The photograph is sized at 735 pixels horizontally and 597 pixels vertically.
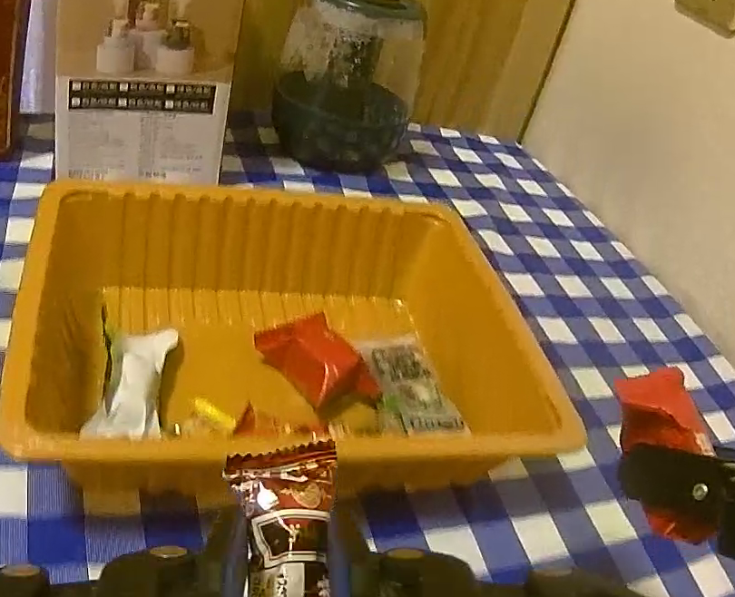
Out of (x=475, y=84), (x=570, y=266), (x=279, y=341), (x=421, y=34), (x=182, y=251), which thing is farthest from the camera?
(x=475, y=84)

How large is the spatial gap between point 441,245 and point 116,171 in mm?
257

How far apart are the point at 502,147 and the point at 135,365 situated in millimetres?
566

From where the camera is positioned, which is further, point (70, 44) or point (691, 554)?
point (70, 44)

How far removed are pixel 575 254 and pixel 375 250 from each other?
248mm

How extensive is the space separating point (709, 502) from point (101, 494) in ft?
0.845

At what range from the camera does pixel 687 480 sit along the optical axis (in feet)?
0.586

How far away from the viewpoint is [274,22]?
60.6cm

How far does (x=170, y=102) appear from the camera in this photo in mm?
476

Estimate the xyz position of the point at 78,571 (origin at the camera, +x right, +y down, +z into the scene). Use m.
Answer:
(-0.124, 0.118, 0.257)

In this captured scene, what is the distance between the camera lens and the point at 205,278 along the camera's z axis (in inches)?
16.76

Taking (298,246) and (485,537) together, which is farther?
(298,246)

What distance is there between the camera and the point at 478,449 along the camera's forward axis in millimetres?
295

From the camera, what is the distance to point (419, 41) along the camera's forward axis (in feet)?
1.812

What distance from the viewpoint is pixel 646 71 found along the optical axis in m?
0.630

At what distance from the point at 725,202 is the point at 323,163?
0.370 metres

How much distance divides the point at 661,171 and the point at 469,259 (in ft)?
1.056

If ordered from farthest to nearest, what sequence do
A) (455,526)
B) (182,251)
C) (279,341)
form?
(182,251) > (279,341) > (455,526)

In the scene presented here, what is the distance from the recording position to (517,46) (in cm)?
72.4

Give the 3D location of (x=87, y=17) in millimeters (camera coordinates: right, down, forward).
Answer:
(-188, -201, 414)

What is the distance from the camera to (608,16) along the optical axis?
669 millimetres

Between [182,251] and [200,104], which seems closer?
[182,251]

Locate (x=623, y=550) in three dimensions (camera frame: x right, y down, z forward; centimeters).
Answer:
(15.1, 14.0, 35.0)
